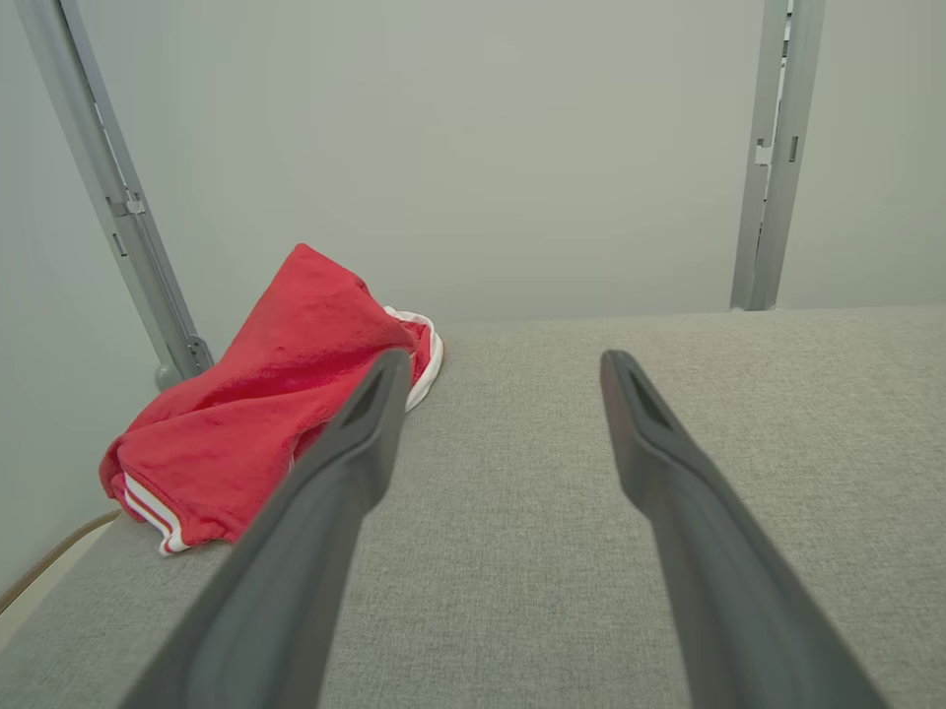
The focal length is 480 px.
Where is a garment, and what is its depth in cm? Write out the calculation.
Position in the image: (210, 446)
Endpoints: (162, 532), (377, 303)
Span in pixels = √((377 - 162)² + (532 - 303)²) = 314 px
Real span ≈ 19.8 cm
Distance from the camera = focal length × real span / span in pixels = 480 × 19.8 / 314 = 30.3 cm
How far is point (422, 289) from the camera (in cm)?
83.3
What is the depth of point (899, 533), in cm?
23.4
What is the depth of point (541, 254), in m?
0.786
